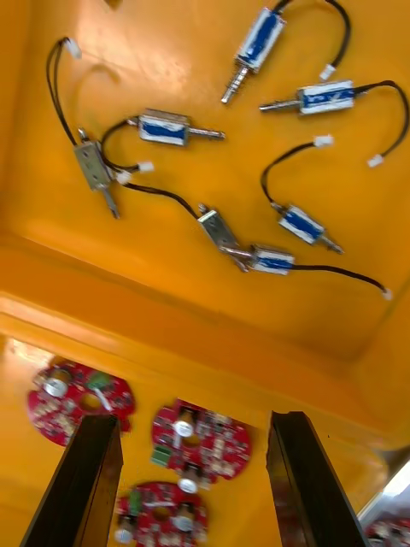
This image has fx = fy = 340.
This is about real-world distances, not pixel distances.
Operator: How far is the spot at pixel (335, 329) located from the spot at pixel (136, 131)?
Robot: Approx. 8.1 inches.
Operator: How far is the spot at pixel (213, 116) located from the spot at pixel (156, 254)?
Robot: Approx. 4.0 inches.
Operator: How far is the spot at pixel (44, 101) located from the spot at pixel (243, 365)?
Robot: Approx. 8.5 inches.
